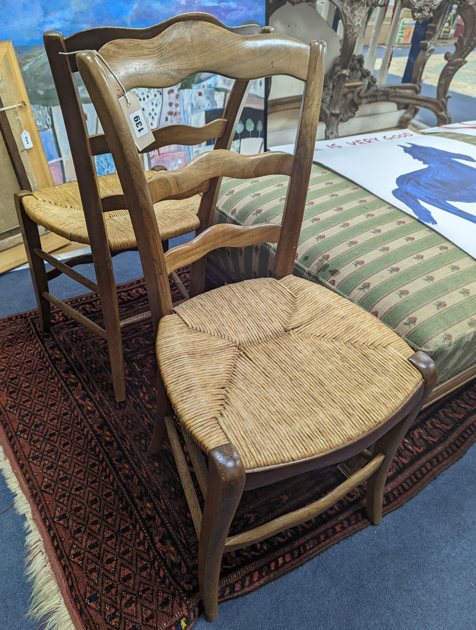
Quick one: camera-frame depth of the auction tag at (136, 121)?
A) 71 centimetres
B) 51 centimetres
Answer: A) 71 centimetres
